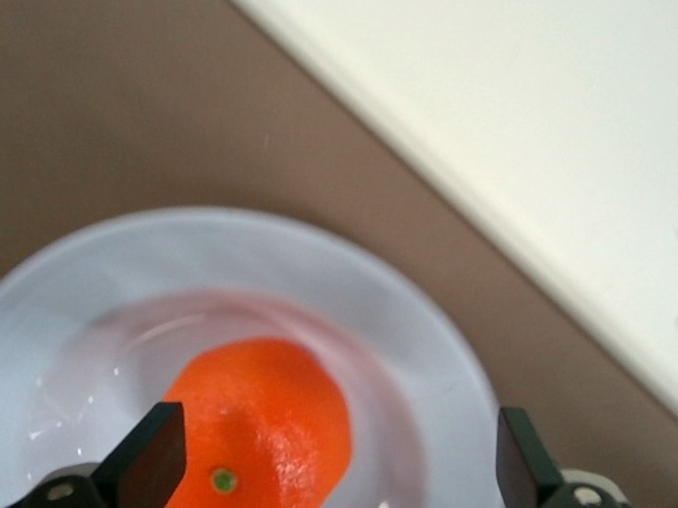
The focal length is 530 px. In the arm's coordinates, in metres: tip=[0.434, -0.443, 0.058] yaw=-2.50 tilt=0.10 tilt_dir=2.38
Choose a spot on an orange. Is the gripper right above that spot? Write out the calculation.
Orange: at (269, 445)
Where the gripper would land: (347, 370)
Error right in the image: about -0.024 m
Error up in the image: about -0.006 m
Image right, in the arm's axes = (cos(yaw), sin(yaw)) = (cos(-2.50), sin(-2.50)) = (-0.801, -0.598)
Image up, in the arm's axes = (-sin(yaw), cos(yaw)) = (0.598, -0.801)
Move = error right * image right + error up * image up = -0.024 * (-0.801, -0.598) + (-0.006) * (0.598, -0.801) = (0.016, 0.019) m
Target = tip + move = (0.434, -0.443) + (0.016, 0.019) = (0.450, -0.424) m
Distance to move = sqrt(0.016^2 + 0.019^2) = 0.025 m
Lined up (within 0.02 m)? 0.025 >= 0.02, so no
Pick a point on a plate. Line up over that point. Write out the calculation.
Plate: at (84, 336)
Where the gripper would land: (347, 370)
Error right in the image: about -0.099 m
Error up in the image: about 0.019 m
Image right, in the arm's axes = (cos(yaw), sin(yaw)) = (cos(-2.50), sin(-2.50)) = (-0.801, -0.598)
Image up, in the arm's axes = (-sin(yaw), cos(yaw)) = (0.598, -0.801)
Move = error right * image right + error up * image up = -0.099 * (-0.801, -0.598) + 0.019 * (0.598, -0.801) = (0.091, 0.044) m
Target = tip + move = (0.434, -0.443) + (0.091, 0.044) = (0.525, -0.399) m
Distance to move = sqrt(0.091^2 + 0.044^2) = 0.101 m
Lined up to begin with (within 0.02 m)? 0.101 >= 0.02, so no
